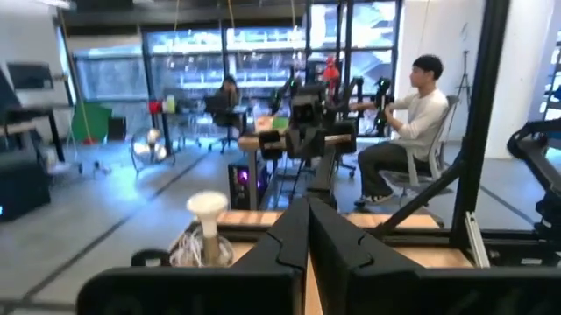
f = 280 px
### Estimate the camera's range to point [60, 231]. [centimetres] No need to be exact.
247 centimetres

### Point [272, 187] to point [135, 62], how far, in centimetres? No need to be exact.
348 centimetres

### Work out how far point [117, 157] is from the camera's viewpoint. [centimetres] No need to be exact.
447 centimetres

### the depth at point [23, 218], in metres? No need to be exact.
2.72 metres

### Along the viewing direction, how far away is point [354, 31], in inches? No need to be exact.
172 inches

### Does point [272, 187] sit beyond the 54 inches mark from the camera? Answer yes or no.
yes

